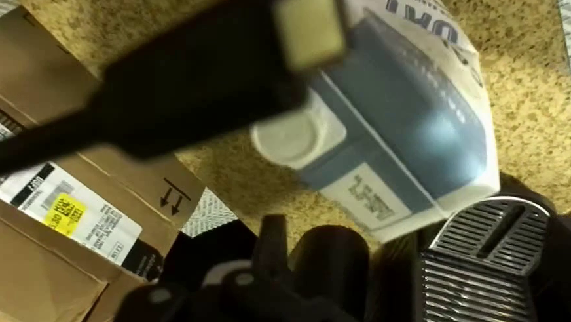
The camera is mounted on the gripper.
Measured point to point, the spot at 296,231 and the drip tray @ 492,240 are 19.8 centimetres apart.
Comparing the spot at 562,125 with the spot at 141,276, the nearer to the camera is the spot at 562,125.
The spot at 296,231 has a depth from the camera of 49.6 centimetres.
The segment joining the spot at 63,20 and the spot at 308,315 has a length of 37.4 centimetres.
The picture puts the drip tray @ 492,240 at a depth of 37.3 centimetres.
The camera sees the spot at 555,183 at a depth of 39.8 centimetres.
